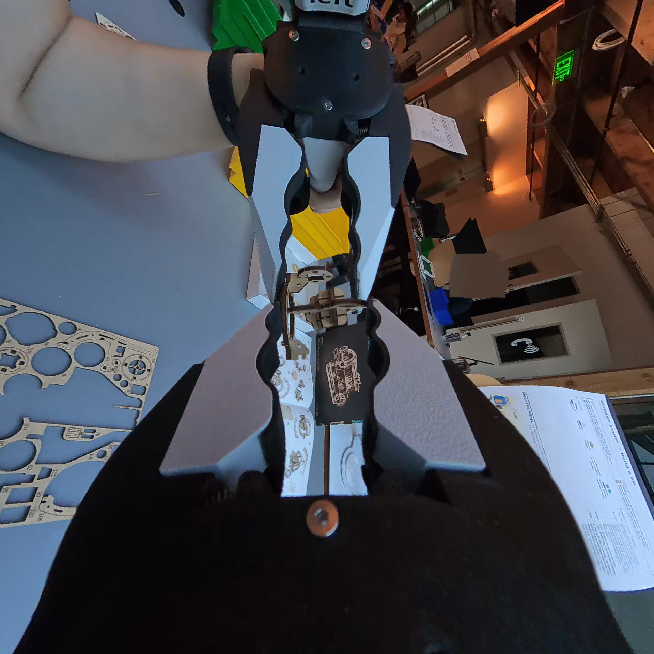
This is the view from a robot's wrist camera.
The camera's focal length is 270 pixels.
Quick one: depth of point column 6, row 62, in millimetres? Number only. 204
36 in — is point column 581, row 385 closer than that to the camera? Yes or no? No.
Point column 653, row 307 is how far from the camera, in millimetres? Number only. 3495
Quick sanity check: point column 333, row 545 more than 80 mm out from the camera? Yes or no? No.
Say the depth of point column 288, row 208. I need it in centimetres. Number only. 15.9
